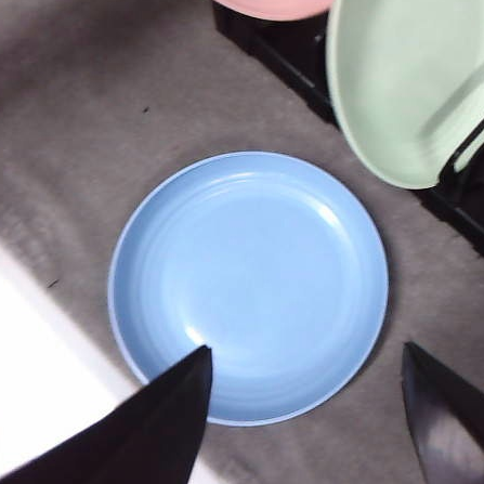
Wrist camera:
Q: In the end effector frame, what up/down move lines me up with the green plate at pixel <422, 76>? (Unit: centimeters) Number only. Positive means down.
A: -5.6
Q: If the gripper moves 16 centimeters in the direction it points, is it still short of the green plate at pixel <422, 76>, or not?
A: yes
Q: Please report the distance between the fingertips and the blue plate at pixel <249, 283>. (Unit: centimeters) Number only.
A: 25.4
Q: am i left of the green plate at pixel <422, 76>
A: yes
